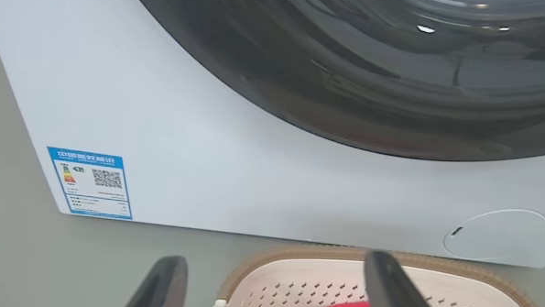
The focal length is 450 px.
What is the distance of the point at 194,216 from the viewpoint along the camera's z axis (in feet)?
1.854

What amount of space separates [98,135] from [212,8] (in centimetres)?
22.1

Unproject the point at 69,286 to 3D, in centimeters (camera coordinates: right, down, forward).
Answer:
(-24.4, 15.8, 52.6)

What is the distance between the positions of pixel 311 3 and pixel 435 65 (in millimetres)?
102

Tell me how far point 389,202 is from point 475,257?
17.8 centimetres

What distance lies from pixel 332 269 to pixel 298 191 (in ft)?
0.342

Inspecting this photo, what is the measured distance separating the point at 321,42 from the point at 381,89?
59 mm

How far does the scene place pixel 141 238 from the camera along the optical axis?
0.586 m

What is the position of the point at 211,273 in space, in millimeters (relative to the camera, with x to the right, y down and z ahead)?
(-78, 151, 558)

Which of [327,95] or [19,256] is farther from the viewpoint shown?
[19,256]

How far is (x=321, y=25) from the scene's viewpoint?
0.326 m

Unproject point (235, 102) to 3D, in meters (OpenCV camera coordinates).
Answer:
(-0.033, -0.044, 0.416)

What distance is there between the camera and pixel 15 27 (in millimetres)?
388

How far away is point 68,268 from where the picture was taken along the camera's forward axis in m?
0.541

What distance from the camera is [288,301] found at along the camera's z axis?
45.7 cm

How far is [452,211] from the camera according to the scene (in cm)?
51.0

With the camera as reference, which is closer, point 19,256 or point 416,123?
point 416,123

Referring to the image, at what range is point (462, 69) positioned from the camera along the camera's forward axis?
13.52 inches

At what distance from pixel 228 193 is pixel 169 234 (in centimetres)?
12.9

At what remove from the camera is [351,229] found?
55.4cm

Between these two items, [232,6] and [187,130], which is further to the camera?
[187,130]
